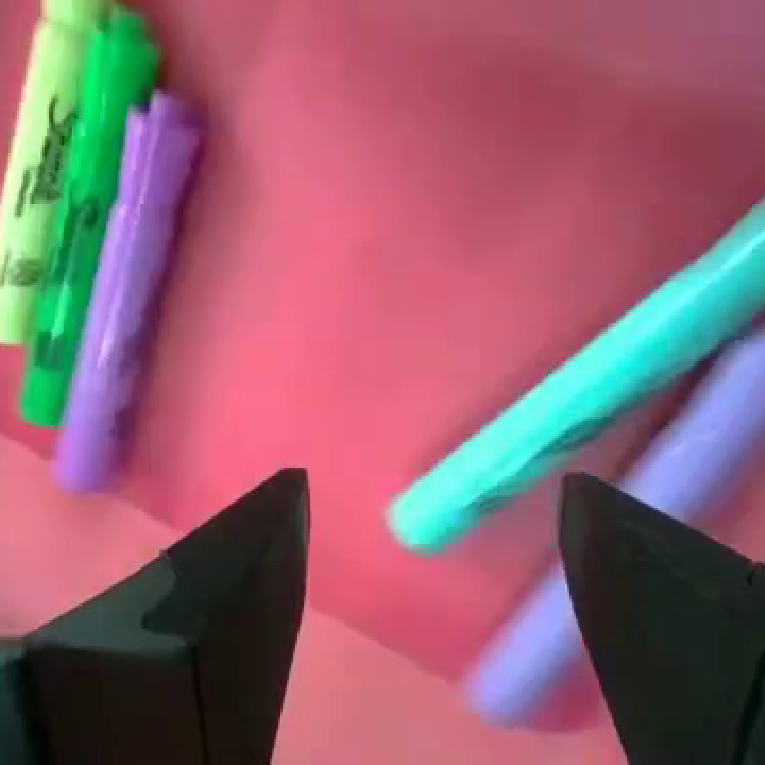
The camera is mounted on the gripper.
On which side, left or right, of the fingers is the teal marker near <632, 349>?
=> That's right.
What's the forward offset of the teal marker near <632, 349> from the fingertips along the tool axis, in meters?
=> 0.047 meters.
